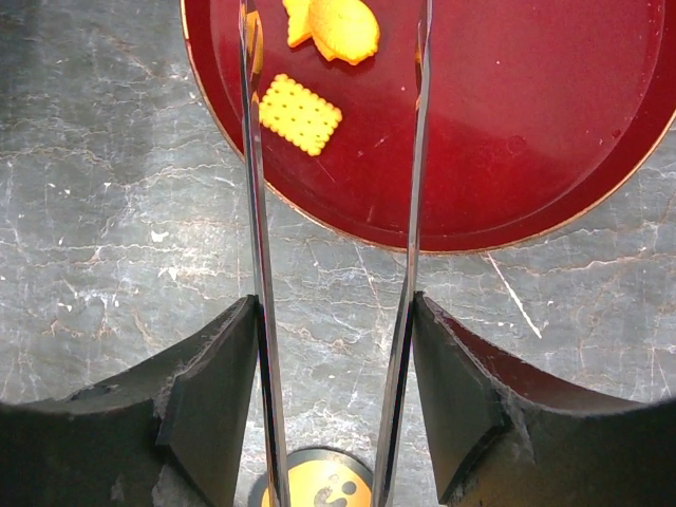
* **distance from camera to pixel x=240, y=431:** 121 mm.
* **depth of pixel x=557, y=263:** 292 mm.
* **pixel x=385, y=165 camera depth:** 285 mm.
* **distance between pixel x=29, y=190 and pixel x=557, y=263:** 342 mm.
